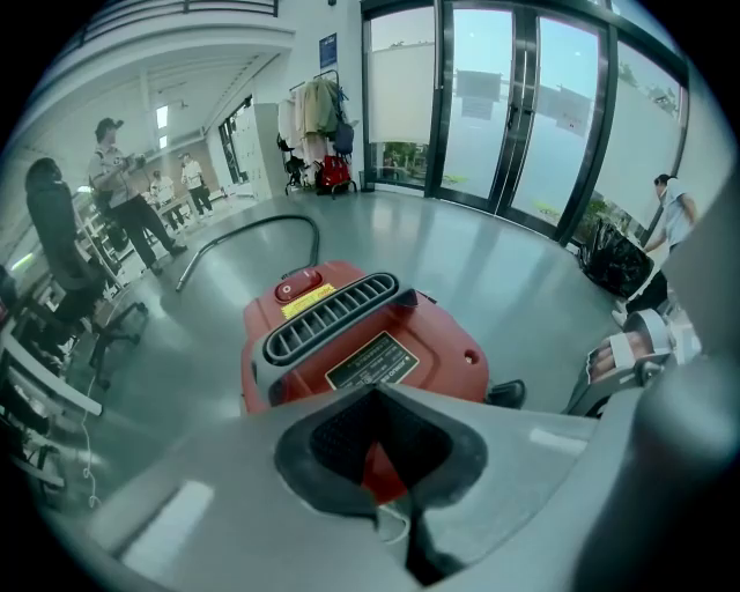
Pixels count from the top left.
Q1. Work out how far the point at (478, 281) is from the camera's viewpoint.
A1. 82.1 cm.

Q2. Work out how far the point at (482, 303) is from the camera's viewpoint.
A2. 71.6 cm.

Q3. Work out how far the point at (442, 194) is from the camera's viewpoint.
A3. 177.3 cm.

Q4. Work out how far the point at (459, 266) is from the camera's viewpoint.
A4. 90.8 cm.

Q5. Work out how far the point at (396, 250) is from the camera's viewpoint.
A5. 102.2 cm.

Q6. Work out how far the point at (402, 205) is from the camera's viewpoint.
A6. 163.4 cm.

